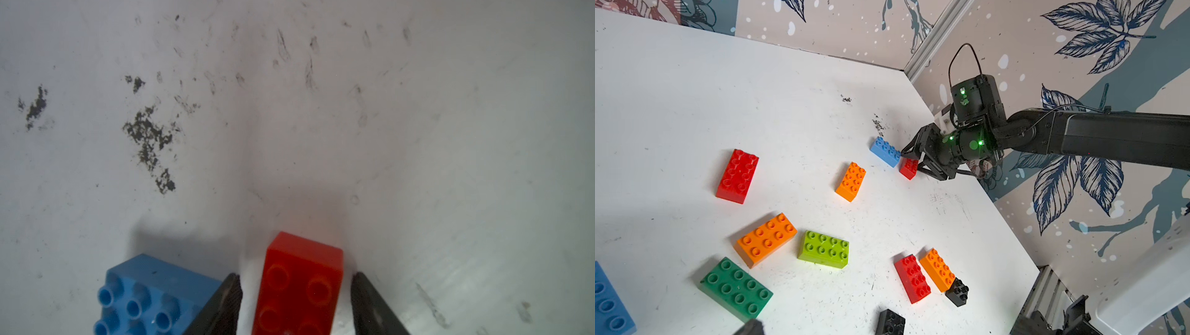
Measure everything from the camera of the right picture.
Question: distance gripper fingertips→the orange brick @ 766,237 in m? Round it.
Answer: roughly 0.26 m

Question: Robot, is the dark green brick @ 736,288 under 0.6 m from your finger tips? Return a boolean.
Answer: true

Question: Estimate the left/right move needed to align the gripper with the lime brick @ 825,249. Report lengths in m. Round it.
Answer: It comes to 0.08 m to the left.

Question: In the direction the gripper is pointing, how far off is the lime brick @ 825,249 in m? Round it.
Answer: About 0.21 m along the axis.

